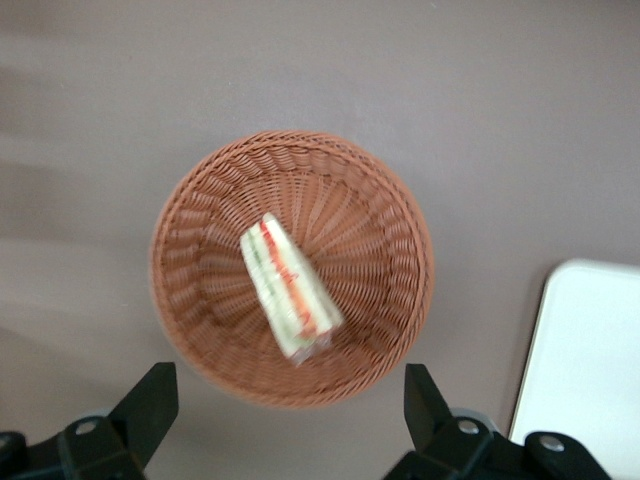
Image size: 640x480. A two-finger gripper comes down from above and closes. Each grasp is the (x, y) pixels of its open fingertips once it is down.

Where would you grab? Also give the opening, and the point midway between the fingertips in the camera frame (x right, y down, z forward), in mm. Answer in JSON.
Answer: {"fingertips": [[252, 305], [313, 263]], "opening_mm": 71, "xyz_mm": [-38, 37, 367]}

